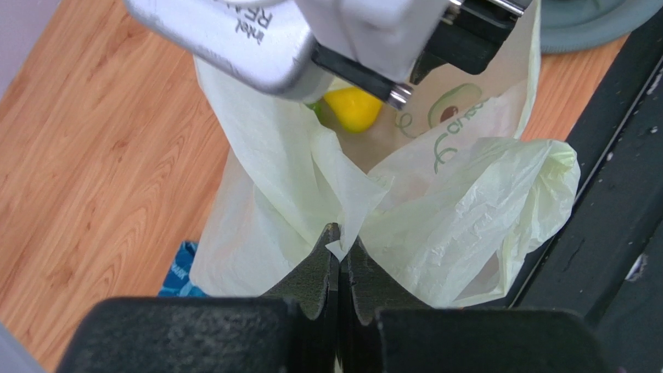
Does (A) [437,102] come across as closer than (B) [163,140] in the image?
Yes

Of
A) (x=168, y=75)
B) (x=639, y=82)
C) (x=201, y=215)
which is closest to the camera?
(x=639, y=82)

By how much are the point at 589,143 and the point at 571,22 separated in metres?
0.121

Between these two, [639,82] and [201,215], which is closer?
[639,82]

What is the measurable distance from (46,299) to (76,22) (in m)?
0.400

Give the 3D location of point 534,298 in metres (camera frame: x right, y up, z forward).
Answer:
(0.190, -0.105, 0.324)

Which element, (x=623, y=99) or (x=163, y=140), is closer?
(x=623, y=99)

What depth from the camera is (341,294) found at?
0.087 metres

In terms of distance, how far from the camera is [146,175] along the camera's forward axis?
463 millimetres

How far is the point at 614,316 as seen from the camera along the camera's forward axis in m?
0.302

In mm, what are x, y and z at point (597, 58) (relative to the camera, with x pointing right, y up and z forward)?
(263, 126, 342)

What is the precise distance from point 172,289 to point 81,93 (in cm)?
33.0

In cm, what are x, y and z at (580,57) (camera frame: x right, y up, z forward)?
(24.9, 12.9, 34.6)

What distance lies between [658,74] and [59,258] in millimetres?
719

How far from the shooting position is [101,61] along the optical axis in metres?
0.515

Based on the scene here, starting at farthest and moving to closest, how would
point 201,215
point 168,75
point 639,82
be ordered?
1. point 168,75
2. point 201,215
3. point 639,82

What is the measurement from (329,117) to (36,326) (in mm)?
470

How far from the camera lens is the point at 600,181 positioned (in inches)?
12.78

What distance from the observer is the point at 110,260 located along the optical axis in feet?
1.504

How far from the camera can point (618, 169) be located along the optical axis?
0.322m

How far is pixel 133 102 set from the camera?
1.601 feet

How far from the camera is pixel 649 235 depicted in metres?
0.305
